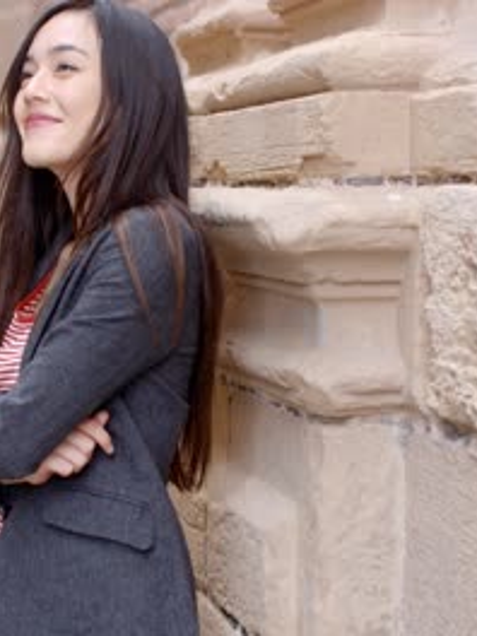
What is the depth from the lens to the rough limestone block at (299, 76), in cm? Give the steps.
Opposite edges: (186, 84), (440, 52)
Actual size parallel to the image plane ≈ 39.4 cm
Size in the image = √((440 - 186)² + (84 - 52)²) = 256 px
Focal length ≈ 1520 px
Distance = focal length · actual size / size in the image = 1520 · 39.4 / 256 = 233.9 cm
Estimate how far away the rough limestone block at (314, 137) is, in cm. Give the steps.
Opposite edges: (191, 146), (410, 130)
Actual size parallel to the image plane ≈ 34.0 cm
Size in the image = √((410 - 191)² + (146 - 130)²) = 220 px
Distance = focal length · actual size / size in the image = 1520 · 34.0 / 220 = 234.9 cm
